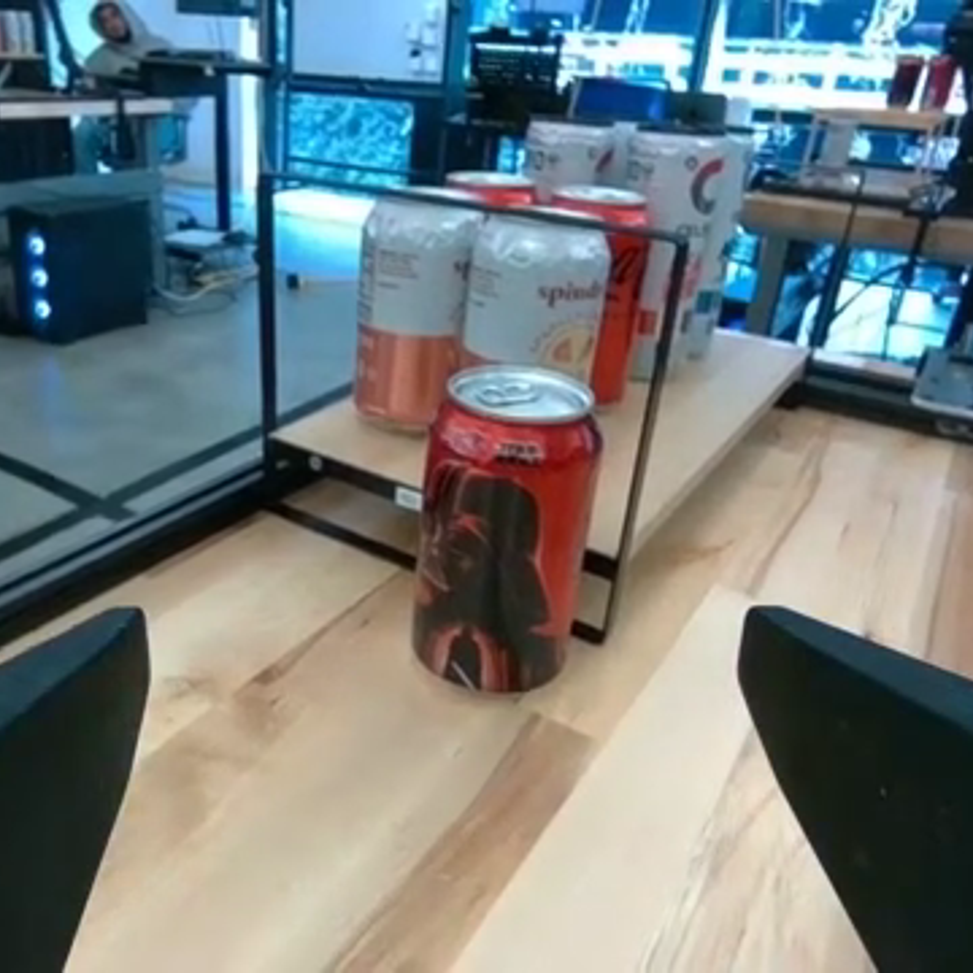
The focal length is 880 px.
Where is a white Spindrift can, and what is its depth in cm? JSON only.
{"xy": [539, 260], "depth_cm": 38.2}
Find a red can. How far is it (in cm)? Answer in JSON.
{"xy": [514, 441], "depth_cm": 30.2}
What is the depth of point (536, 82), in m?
3.252
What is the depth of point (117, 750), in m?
0.096
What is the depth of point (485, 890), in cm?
26.1
